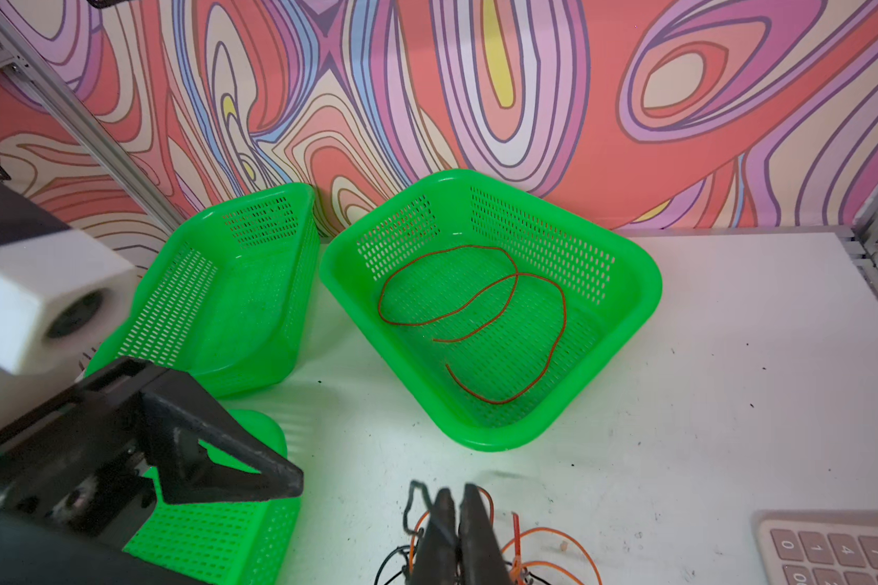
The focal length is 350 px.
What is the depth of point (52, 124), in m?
0.606
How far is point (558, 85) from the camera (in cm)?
43.5
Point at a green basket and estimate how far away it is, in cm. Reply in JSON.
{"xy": [486, 442], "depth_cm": 27.9}
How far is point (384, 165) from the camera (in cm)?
57.4
